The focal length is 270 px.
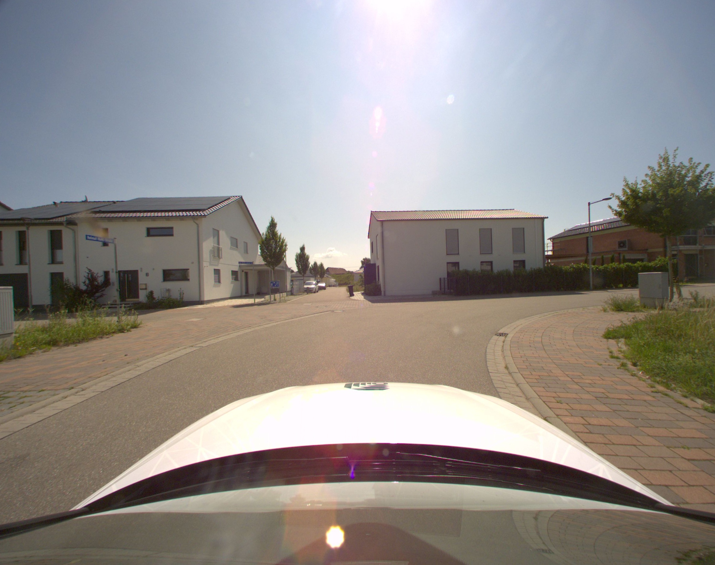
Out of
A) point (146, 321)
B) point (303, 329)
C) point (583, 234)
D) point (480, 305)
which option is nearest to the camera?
point (303, 329)

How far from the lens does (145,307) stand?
53.5 ft

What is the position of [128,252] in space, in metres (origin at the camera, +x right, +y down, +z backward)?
(-16.04, -1.93, -18.35)

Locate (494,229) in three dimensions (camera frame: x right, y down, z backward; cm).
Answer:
(1092, -420, -2210)

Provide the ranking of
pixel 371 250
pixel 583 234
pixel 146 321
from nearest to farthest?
pixel 146 321
pixel 371 250
pixel 583 234

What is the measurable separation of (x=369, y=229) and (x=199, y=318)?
20.2 meters

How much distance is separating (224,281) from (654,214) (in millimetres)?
25830

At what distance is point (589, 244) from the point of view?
32789 mm

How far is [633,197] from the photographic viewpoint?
11322 mm

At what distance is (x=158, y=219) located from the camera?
1833 centimetres

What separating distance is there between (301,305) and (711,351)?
50.4 ft

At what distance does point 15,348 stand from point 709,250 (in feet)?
153

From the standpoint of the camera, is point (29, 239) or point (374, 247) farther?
point (374, 247)

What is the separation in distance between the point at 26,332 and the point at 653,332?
13328 mm

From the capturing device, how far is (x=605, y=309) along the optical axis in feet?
34.1

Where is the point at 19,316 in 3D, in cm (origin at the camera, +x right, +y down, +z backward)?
(-756, 78, -590)

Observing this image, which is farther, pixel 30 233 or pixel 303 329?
pixel 30 233

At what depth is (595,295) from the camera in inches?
631

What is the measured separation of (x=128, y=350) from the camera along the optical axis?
234 inches

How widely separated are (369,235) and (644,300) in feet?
72.8

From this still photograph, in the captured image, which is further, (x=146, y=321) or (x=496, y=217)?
(x=496, y=217)

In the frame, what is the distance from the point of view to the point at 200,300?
18508 millimetres

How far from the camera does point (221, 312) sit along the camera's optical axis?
43.3ft
